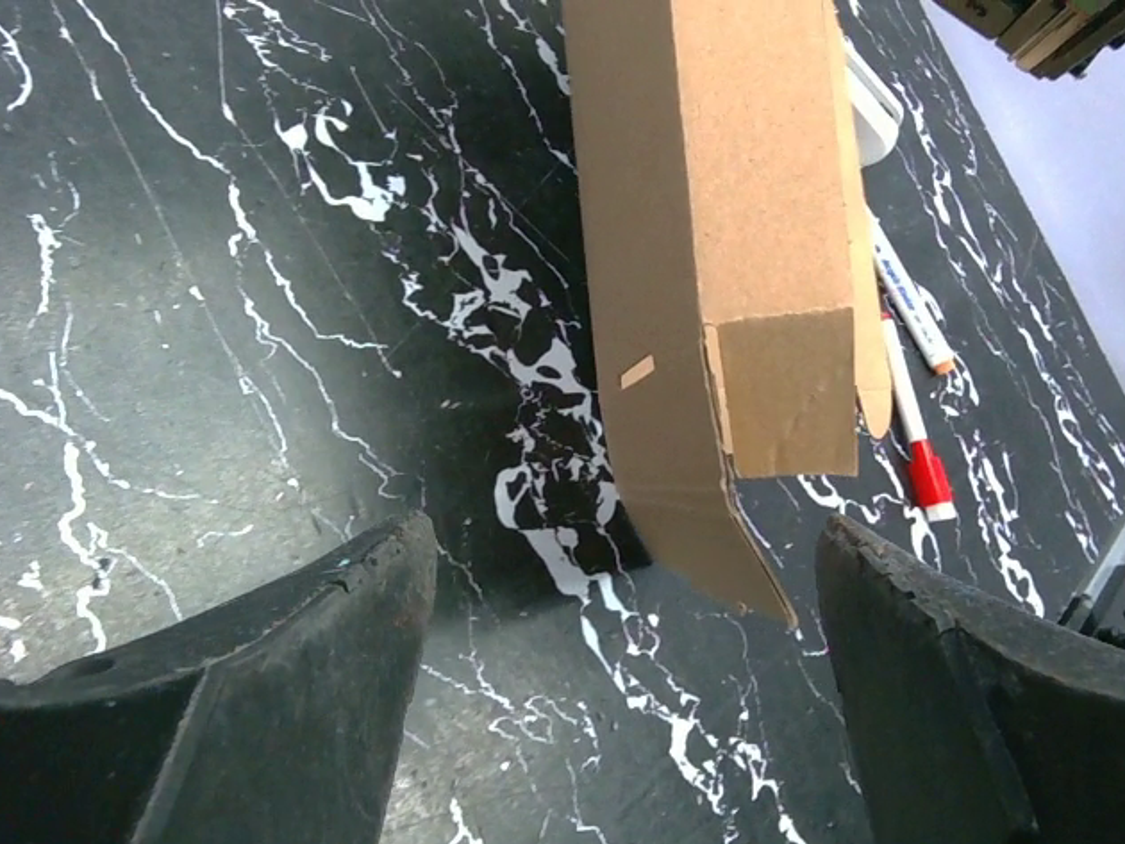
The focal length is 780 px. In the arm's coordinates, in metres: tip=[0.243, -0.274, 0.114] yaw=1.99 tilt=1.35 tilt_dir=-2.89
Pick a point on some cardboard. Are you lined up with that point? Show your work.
Cardboard: pixel (729, 268)
Going straight down, the gripper lands at: (416, 610)
Error right in the picture ≈ 0.011 m
Error up in the picture ≈ 0.052 m
Picture right, in the arm's axes = (cos(yaw), sin(yaw)) = (cos(1.99), sin(1.99)) = (-0.407, 0.913)
Picture up, in the arm's axes = (-sin(yaw), cos(yaw)) = (-0.913, -0.407)
Move = error right × picture right + error up × picture up = 0.011 × (-0.407, 0.913) + 0.052 × (-0.913, -0.407) = (-0.052, -0.011) m
Goal = tip + move = (0.243, -0.274) + (-0.052, -0.011) = (0.191, -0.285) m
Distance to move = √((-0.052)² + (-0.011)²) = 0.053 m
Lined up (within 0.02 m)? 0.053 ≥ 0.02, so no
